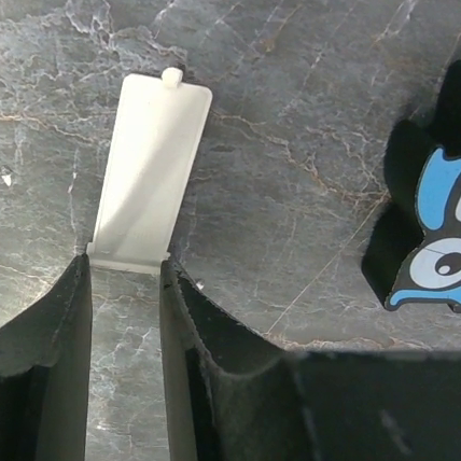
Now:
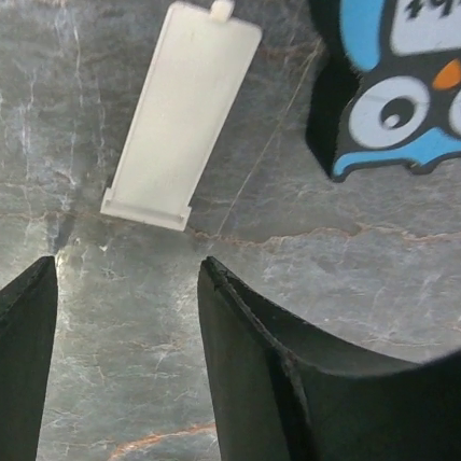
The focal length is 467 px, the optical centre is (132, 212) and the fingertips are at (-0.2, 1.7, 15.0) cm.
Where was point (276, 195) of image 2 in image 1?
[325, 306]
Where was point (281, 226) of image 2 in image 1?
[325, 332]
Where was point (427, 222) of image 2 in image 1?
[451, 344]
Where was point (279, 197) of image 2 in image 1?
[328, 308]
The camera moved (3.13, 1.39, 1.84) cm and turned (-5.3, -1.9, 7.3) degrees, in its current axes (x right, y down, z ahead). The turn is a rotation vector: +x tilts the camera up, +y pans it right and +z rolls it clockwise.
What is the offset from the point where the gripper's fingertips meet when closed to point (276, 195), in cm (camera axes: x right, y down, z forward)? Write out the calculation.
In image 1: (325, 306)
Lens distortion: small
Corrected for the turn = (325, 306) rotated by (5.3, 1.9, -7.3) degrees = (349, 237)
Shift in x = 349 - 276 = 73 px
Pixels from centre = 349 - 132 = 217 px
Depth = (focal length · move right - pixels from centre · move ahead) / shift = (467 · 3.13 - 217 · 1.84) / 73 = (1461.71 - 399.28) / 73 = 1062.43 / 73 = 14.6 cm
Right of the camera = (x - centre x) · depth / focal length = (276 - 132) · 14.6 / 467 = 4.5 cm
Down from the camera = (y - centre y) · depth / focal length = (195 - 212) · 14.6 / 467 = -0.5 cm
From the fingertips = (right, down, depth) - fingertips = (4.5, -0.5, 14.6) - (-0.2, 1.7, 15.0) = (4.7, -2.2, -0.4) cm
Between the fingers? maybe
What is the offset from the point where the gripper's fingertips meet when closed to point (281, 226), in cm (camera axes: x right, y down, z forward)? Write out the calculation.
In image 1: (325, 332)
Lens distortion: small
Corrected for the turn = (325, 332) rotated by (5.3, 1.9, -7.3) degrees = (351, 262)
Shift in x = 351 - 281 = 70 px
Pixels from centre = 351 - 132 = 219 px
Depth = (focal length · move right - pixels from centre · move ahead) / shift = (467 · 3.13 - 219 · 1.84) / 70 = (1461.71 - 402.96) / 70 = 1058.75 / 70 = 15.1 cm
Right of the camera = (x - centre x) · depth / focal length = (281 - 132) · 15.1 / 467 = 4.8 cm
Down from the camera = (y - centre y) · depth / focal length = (226 - 212) · 15.1 / 467 = 0.5 cm
From the fingertips = (right, down, depth) - fingertips = (4.8, 0.5, 15.1) - (-0.2, 1.7, 15.0) = (5.0, -1.2, 0.1) cm
Between the fingers? no
